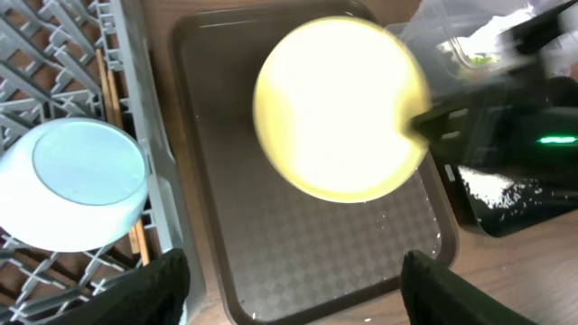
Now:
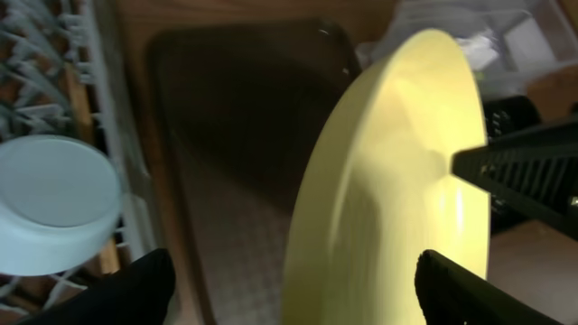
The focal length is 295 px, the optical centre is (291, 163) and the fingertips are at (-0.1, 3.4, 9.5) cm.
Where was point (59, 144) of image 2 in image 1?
[89, 127]
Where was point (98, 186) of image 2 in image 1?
[126, 167]
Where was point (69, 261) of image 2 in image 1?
[101, 239]
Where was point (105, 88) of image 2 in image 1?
[132, 73]
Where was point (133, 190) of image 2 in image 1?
[159, 172]
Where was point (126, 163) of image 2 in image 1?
[153, 145]
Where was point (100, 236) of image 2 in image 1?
[129, 216]
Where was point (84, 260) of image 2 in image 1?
[114, 239]
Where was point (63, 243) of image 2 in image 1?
[95, 221]
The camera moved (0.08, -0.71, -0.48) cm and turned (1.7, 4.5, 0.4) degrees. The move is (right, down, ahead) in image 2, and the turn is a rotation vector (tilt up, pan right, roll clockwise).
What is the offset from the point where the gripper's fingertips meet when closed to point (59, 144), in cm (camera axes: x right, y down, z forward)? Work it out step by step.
Same point in image 1: (89, 127)
Lens distortion: small
Corrected for the turn = (89, 127) rotated by (-1.7, -4.5, -0.4) degrees = (53, 136)
Disparity in y = 136 - 144 = -8 px, too small to triangulate
Depth ≈ 24.3 cm
Right of the camera ≈ -19.4 cm
Down from the camera ≈ -1.5 cm
Offset = (right, down, depth) - fingertips = (-19.4, -1.5, 24.3) - (-0.1, 3.4, 9.5) = (-19.3, -4.9, 14.8) cm
If I closed now, would that point be between the fingertips? no
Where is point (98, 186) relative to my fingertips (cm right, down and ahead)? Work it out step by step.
Same point in image 1: (126, 167)
Lens distortion: small
Corrected for the turn = (126, 167) rotated by (-1.7, -4.5, -0.4) degrees = (94, 177)
Disparity in y = 177 - 186 = -9 px, too small to triangulate
Depth ≈ 24.9 cm
Right of the camera = (x - centre x) × depth / focal length = (98 - 291) × 24.9 / 295 = -16.3 cm
Down from the camera = (y - centre y) × depth / focal length = (186 - 163) × 24.9 / 295 = 1.9 cm
Offset = (right, down, depth) - fingertips = (-16.3, 1.9, 24.9) - (-0.1, 3.4, 9.5) = (-16.2, -1.5, 15.4) cm
If I closed now, would that point be between the fingertips? no
